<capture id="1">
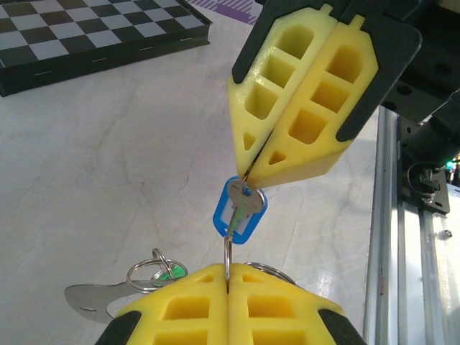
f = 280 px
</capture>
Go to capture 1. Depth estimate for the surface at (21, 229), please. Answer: Approximately 28.1 cm.
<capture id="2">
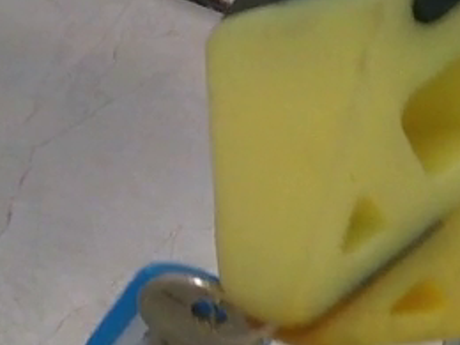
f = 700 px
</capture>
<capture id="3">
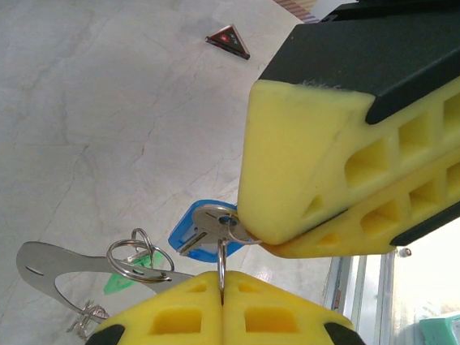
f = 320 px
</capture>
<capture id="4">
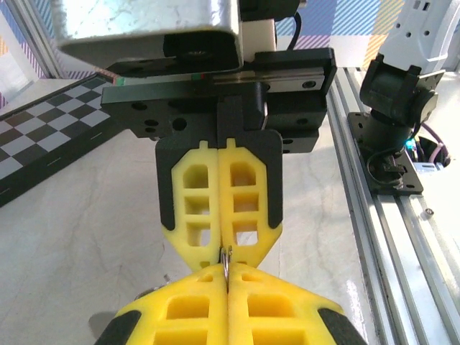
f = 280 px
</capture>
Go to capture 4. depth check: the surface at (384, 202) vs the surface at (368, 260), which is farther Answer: The surface at (384, 202).
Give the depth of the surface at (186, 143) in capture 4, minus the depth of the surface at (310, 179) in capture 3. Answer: 4.8 cm.
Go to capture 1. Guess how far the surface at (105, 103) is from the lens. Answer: Approximately 40.6 cm.
